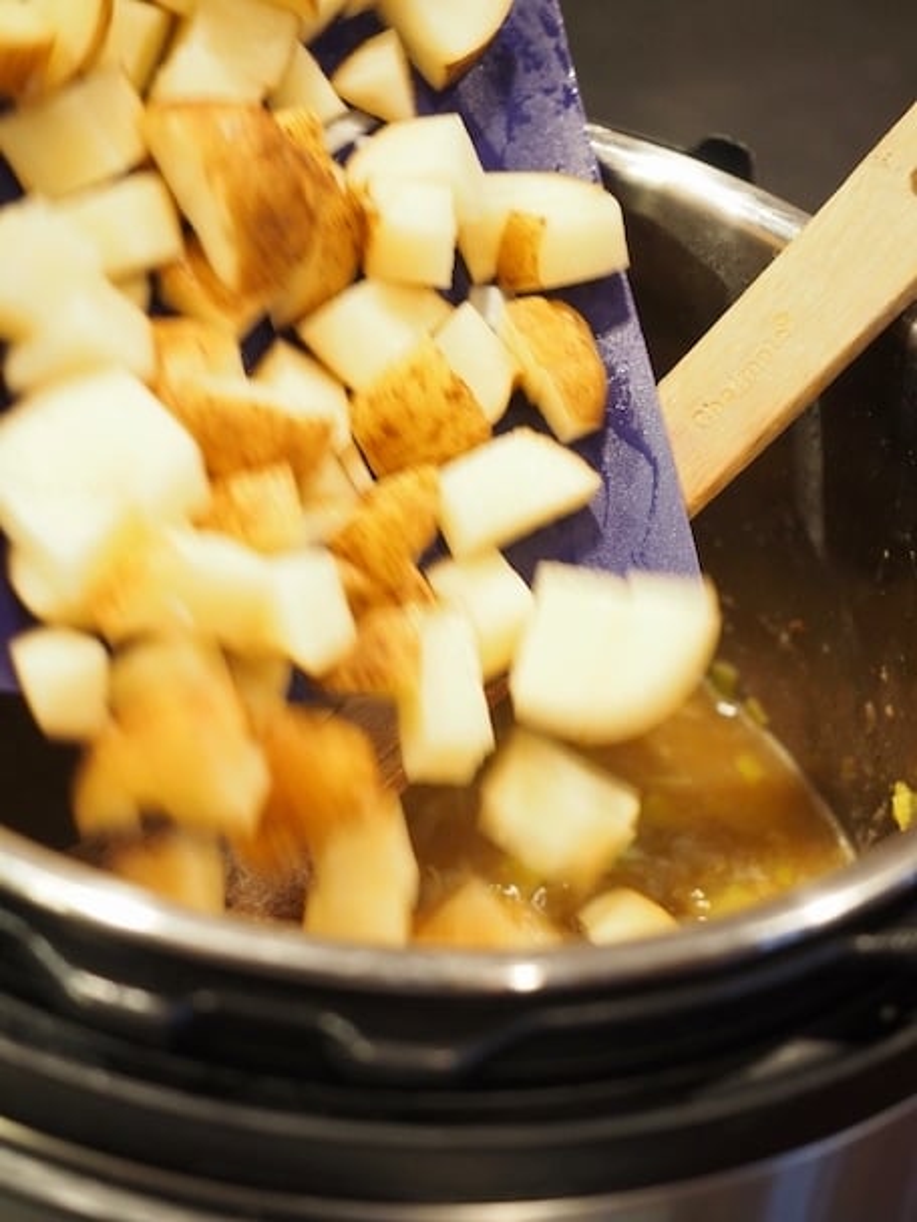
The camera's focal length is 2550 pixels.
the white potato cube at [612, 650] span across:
4.1 centimeters
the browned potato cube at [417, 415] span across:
2.4 centimeters
